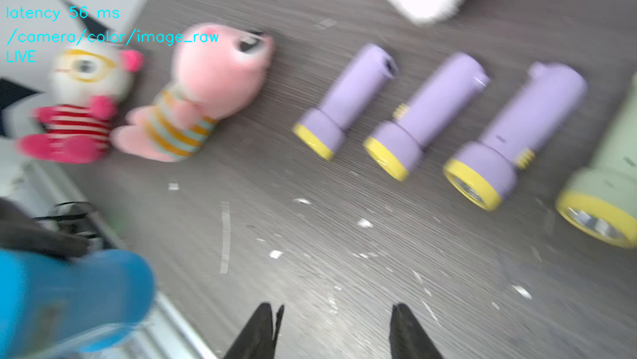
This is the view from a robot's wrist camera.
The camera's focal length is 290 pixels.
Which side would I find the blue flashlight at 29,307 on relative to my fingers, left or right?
Left
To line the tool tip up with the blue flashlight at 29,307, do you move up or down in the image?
Up
